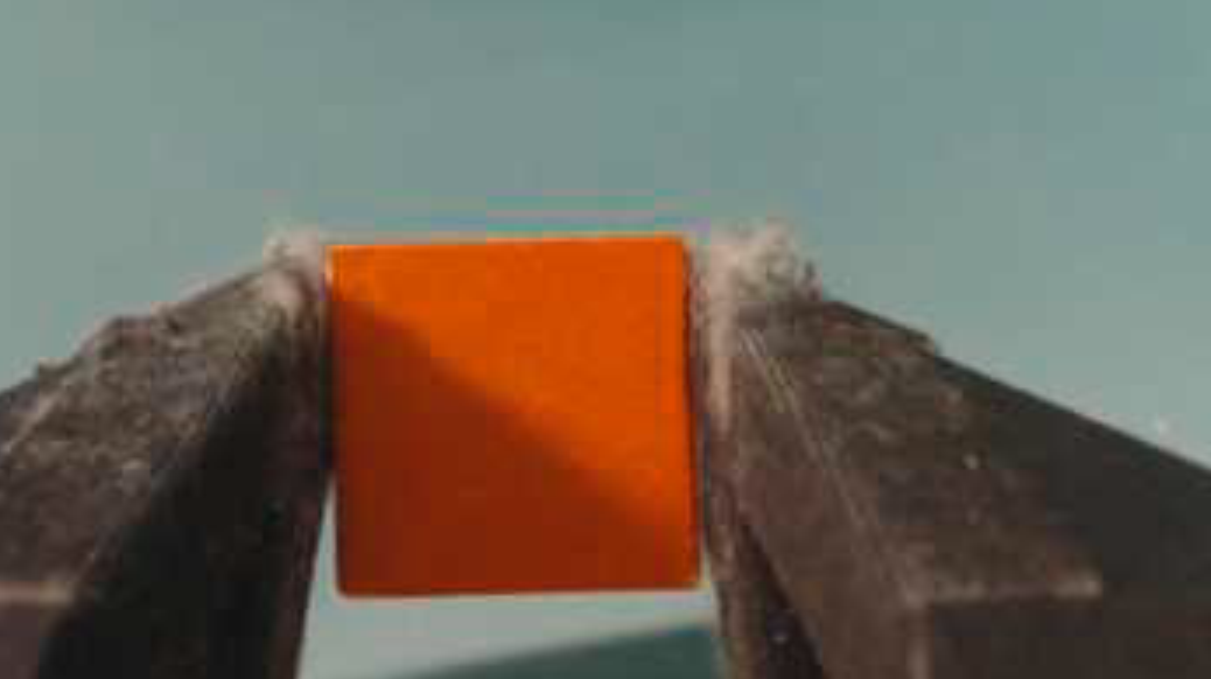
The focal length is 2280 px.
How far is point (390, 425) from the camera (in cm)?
15.4
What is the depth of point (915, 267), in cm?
31.6
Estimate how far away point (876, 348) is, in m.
0.125
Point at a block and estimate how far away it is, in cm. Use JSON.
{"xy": [512, 414], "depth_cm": 15.4}
